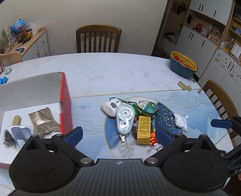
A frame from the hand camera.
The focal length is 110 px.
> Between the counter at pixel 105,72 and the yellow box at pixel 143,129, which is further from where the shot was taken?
The counter is the more distant one.
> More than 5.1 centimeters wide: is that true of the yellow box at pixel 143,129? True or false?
false
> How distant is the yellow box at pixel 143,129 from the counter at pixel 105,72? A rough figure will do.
0.29 meters or so.
